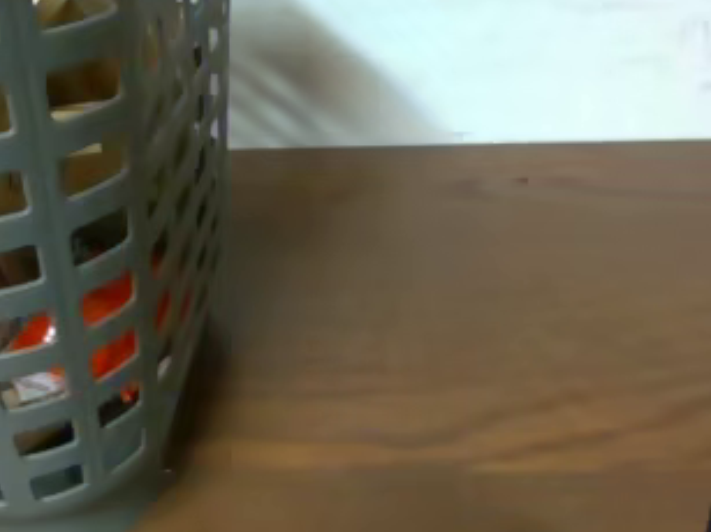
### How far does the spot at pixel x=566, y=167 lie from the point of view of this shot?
23.3 inches

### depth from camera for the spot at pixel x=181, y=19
9.8 inches

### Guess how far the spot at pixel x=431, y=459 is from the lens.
13.2 inches

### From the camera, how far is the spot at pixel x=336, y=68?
23.5 inches

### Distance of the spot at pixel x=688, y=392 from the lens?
14.7 inches

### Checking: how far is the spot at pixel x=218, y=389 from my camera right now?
14.6 inches

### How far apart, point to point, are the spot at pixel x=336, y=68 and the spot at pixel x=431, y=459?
14.2 inches

